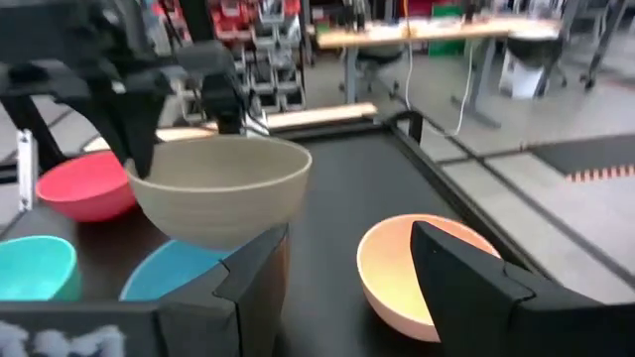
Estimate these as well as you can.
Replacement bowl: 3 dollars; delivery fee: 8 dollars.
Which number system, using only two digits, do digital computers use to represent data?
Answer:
The binary system
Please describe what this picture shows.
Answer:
Several colourful bowls are on or above a black surface, with a greyish one held by a dark robotic gripper, in a room with desks and equipment in the background.
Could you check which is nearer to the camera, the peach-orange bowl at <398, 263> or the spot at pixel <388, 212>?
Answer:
peach-orange bowl at <398, 263>
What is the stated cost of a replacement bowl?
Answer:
3 dollars
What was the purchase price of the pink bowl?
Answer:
The photo cannot show this.
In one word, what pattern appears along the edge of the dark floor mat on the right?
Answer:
Striped
